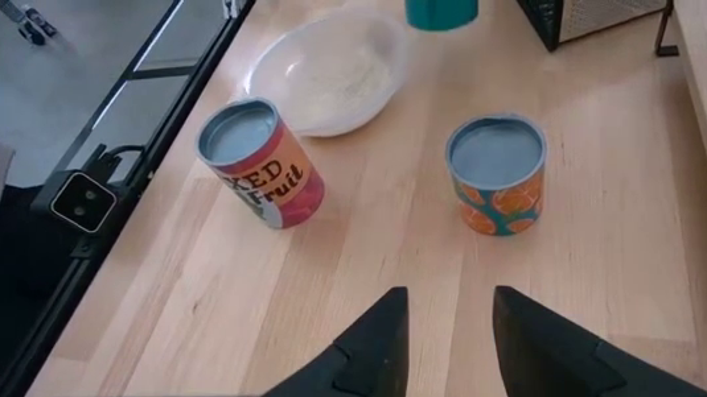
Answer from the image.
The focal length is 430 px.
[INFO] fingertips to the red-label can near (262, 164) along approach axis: 0.199 metres
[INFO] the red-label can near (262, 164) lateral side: left
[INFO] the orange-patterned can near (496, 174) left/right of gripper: right
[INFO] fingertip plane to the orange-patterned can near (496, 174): 0.171 metres
